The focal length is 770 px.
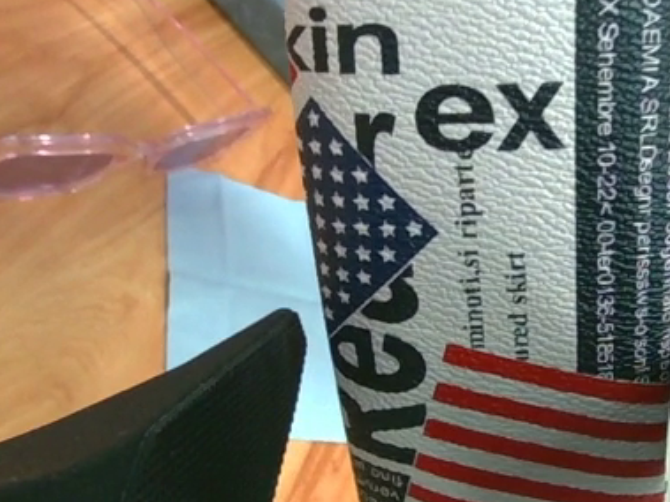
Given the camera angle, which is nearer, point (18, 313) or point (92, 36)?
point (18, 313)

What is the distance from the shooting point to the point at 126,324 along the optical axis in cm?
33.5

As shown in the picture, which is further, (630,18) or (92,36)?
(92,36)

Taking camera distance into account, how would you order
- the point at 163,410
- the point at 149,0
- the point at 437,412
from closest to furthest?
the point at 163,410 → the point at 437,412 → the point at 149,0

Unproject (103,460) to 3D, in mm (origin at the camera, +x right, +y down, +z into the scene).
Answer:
(-23, 21, 83)

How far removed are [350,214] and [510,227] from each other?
0.079 feet

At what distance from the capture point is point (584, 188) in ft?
0.349

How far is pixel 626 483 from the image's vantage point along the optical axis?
0.390 feet

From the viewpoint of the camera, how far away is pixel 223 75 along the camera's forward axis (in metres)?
0.447

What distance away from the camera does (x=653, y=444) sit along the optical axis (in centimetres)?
11.7

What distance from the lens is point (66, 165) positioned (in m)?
0.321

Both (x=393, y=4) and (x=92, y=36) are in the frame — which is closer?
(x=393, y=4)

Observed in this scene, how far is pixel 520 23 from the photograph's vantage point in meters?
0.100

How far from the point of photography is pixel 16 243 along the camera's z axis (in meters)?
0.323

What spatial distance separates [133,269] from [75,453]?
271 millimetres

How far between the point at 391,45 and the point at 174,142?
0.259 m

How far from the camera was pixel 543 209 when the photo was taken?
4.27 inches

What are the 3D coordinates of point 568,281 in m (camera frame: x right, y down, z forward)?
(0.035, 0.005, 0.111)

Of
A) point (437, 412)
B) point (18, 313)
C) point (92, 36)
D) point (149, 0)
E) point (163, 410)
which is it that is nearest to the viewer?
point (163, 410)

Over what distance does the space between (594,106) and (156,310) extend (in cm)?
27.1

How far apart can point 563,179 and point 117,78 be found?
0.329 meters

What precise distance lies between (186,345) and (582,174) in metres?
0.264

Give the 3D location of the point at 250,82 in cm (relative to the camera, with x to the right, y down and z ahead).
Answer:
(-4.7, -9.8, 45.8)
